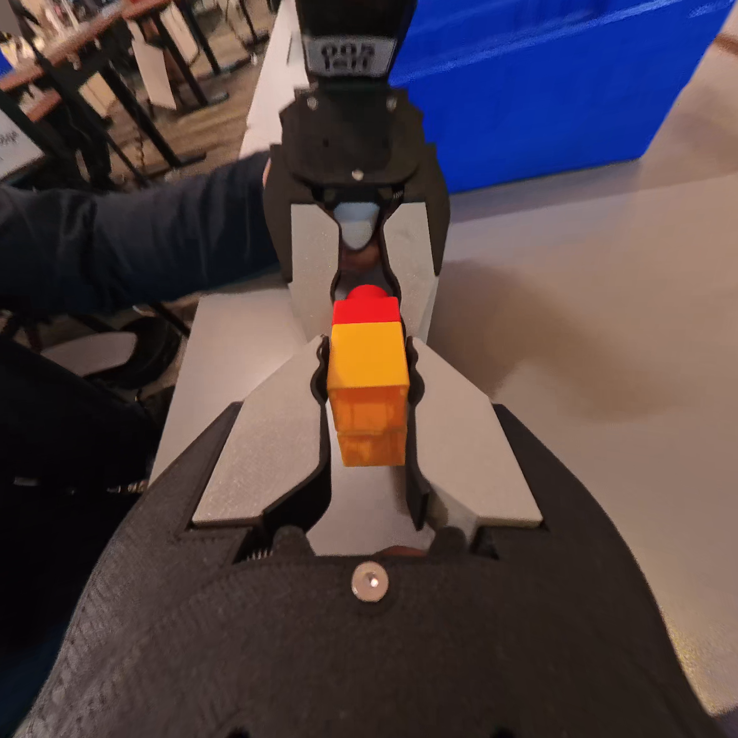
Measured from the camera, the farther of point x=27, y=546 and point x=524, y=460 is point x=27, y=546.
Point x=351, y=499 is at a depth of 18.8cm.
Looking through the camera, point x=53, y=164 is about 59.5cm away.
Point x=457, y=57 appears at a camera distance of 35.8cm.
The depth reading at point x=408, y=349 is 12.5cm.
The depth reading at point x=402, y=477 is 18.7cm.
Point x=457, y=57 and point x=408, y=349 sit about 43.1cm from each other.
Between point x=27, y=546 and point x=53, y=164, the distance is 70.7cm.
